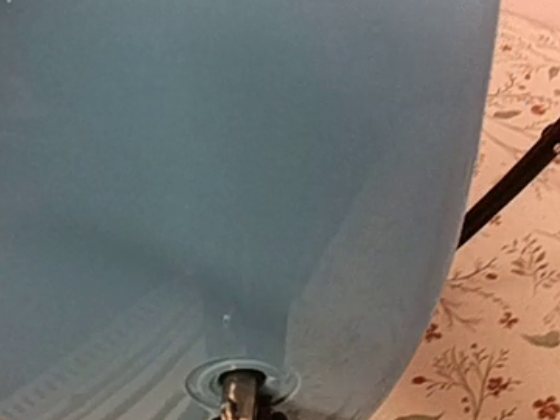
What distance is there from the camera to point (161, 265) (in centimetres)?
7.7

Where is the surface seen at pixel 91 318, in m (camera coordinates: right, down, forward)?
(-0.030, 0.018, 0.081)

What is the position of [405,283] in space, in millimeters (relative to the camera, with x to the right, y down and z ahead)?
(21, 12, 86)

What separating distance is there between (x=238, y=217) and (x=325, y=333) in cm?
2.8

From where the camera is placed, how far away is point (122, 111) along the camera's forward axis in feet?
0.212

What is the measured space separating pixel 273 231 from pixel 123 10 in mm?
37

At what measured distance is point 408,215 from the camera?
79 millimetres

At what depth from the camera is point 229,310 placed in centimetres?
8.3

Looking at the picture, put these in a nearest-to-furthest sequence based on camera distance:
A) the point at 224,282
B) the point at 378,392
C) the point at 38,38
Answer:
the point at 38,38 → the point at 224,282 → the point at 378,392

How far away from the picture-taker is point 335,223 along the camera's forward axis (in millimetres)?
77

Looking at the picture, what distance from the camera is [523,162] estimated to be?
0.265 meters

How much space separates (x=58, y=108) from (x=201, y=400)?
61 mm

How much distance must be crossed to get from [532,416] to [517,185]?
140mm

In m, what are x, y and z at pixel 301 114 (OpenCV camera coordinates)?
(0.003, -0.012, 0.068)

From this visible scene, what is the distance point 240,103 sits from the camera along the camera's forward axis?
0.066 meters

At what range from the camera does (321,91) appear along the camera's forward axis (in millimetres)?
67

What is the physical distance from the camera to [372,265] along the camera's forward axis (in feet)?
0.270

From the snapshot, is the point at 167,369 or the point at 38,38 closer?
the point at 38,38

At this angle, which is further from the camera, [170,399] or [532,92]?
[532,92]

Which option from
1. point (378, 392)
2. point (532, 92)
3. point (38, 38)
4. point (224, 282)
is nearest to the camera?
point (38, 38)

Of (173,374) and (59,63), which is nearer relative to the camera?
(59,63)
